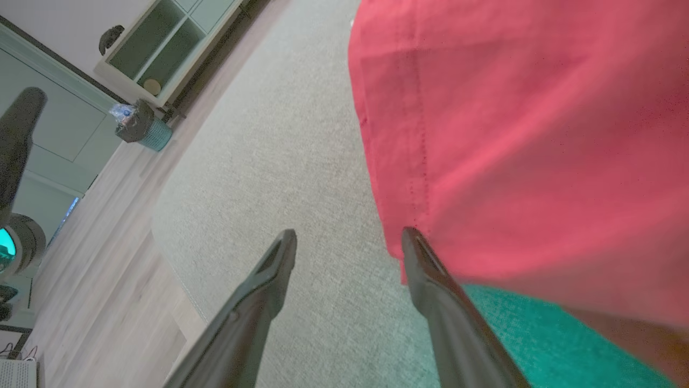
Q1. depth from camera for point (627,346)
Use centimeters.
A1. 7.4 centimeters

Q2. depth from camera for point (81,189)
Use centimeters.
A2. 236.0 centimeters

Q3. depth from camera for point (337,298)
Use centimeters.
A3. 14.2 centimeters

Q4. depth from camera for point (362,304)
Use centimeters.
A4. 13.2 centimeters

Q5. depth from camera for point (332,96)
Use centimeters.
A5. 21.1 centimeters

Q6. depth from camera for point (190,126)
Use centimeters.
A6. 162.9 centimeters

